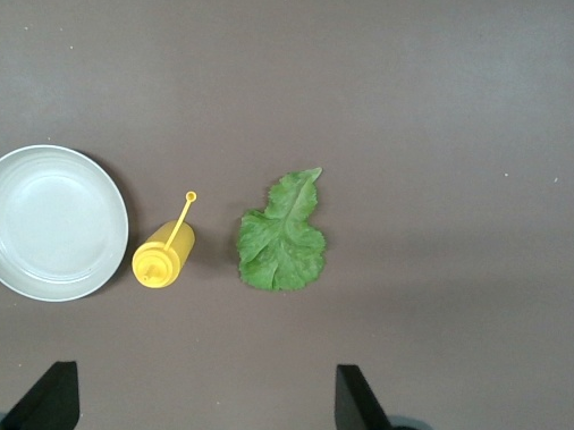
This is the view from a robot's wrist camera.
### What's the forward offset of the lettuce leaf @ [285, 234] from the fingertips along the tool axis?
0.388 m.

### Is the lettuce leaf @ [285, 234] left or right of the gripper, and by how much?
0.071 m to the right.

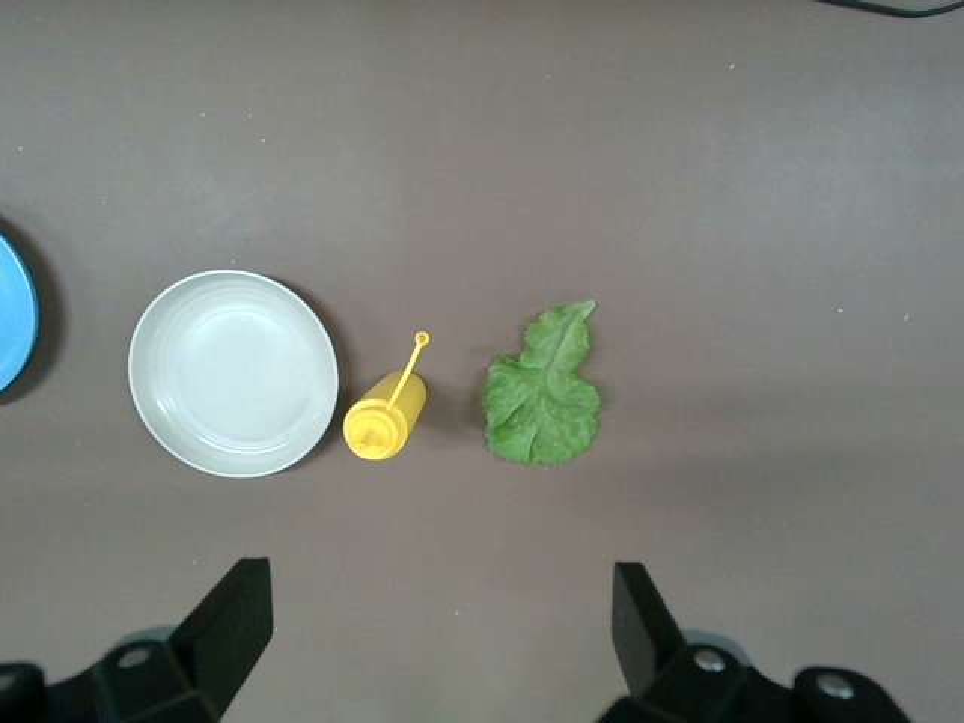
### What's the forward offset of the lettuce @ [546, 389] from the fingertips along the tool axis?
0.388 m.

### Is the lettuce @ [546, 389] left or right of the gripper, and by how much?
0.071 m to the right.

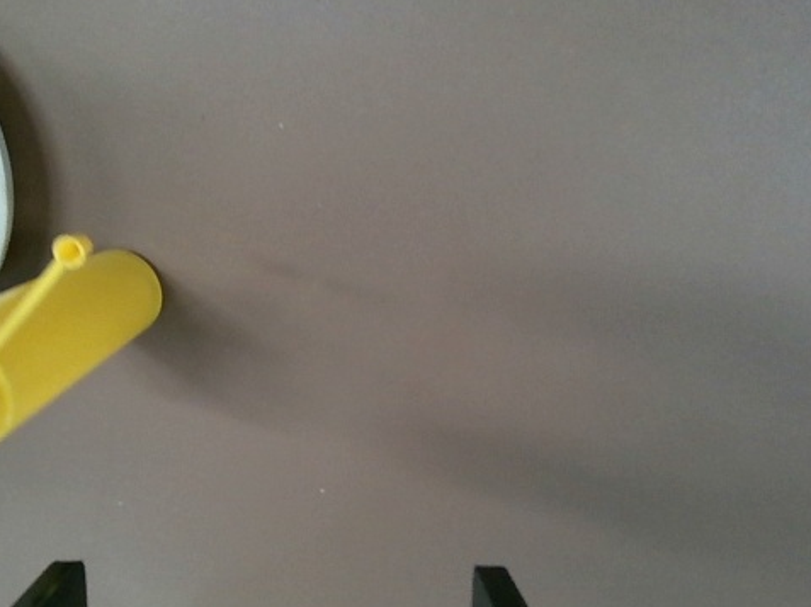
### What's the forward offset of the mustard bottle @ [11, 354] from the fingertips along the tool axis?
0.079 m.

### Is the mustard bottle @ [11, 354] left or right of the gripper, and by how much?
0.103 m to the left.

